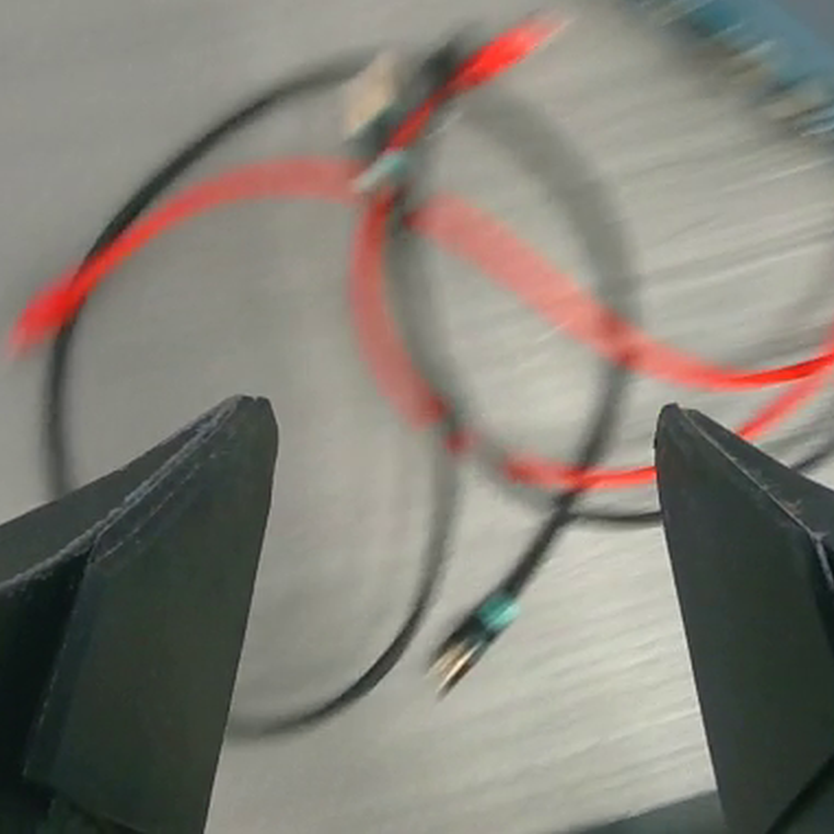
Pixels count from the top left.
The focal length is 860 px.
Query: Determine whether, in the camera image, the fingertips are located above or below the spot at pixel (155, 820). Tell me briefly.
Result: In the camera image, the fingertips are above the spot at pixel (155, 820).
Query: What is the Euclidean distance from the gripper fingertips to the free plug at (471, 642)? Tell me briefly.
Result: Measured from the fingertips, the free plug at (471, 642) is 254 mm away.
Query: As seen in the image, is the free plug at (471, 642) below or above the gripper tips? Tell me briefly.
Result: In the image, the free plug at (471, 642) is below the gripper tips.
